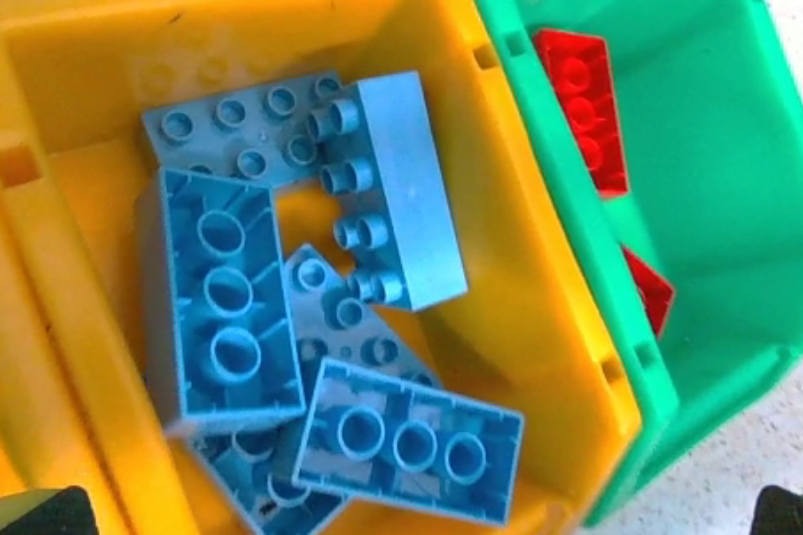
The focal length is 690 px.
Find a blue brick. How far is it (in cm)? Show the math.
Location: (385, 440)
Edge pixels: (388, 504), (413, 384)
Span in pixels = √((413 - 388)² + (504 - 384)²) = 123 px
Real span ≈ 3.1 cm
Distance from the camera = focal length × real span / span in pixels = 690 × 3.1 / 123 = 17.4 cm
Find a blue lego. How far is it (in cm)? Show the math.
Location: (224, 372)
Edge pixels: (191, 175), (231, 430)
Span in pixels = √((231 - 191)² + (430 - 175)²) = 258 px
Real span ≈ 6.5 cm
Distance from the camera = focal length × real span / span in pixels = 690 × 6.5 / 258 = 17.4 cm
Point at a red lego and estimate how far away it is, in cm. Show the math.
Location: (575, 59)
Edge pixels: (565, 32), (627, 192)
Span in pixels = √((627 - 565)² + (192 - 32)²) = 172 px
Real span ≈ 6.6 cm
Distance from the camera = focal length × real span / span in pixels = 690 × 6.6 / 172 = 26.5 cm
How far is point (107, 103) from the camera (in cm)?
17.5
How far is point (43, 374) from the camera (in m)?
0.123
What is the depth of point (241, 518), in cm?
18.2
